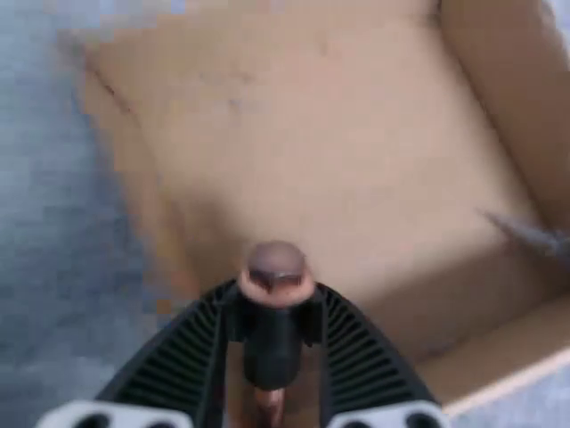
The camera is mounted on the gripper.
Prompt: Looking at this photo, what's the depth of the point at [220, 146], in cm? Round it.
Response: 19 cm

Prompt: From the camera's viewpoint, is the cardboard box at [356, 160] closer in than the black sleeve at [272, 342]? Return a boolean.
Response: false

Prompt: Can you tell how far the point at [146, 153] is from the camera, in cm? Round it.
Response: 19 cm

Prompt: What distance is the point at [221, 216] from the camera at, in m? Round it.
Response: 0.18 m

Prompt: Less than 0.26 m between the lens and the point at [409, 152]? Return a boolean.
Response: true

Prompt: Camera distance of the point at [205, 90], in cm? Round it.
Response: 19 cm

